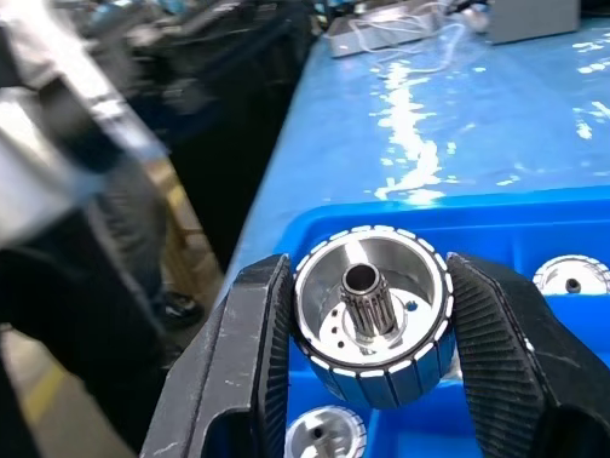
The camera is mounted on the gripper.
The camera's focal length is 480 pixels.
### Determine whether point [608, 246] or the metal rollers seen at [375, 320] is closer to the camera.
The metal rollers seen at [375, 320].

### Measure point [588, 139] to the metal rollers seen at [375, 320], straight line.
Approx. 14.1 in.

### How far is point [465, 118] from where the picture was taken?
Approx. 18.1 in.

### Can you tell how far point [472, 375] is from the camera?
Approx. 3.3 in.

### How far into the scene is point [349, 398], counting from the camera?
Approx. 3.7 in.

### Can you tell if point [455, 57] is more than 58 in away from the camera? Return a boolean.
False

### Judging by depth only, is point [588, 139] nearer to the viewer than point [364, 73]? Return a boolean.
True

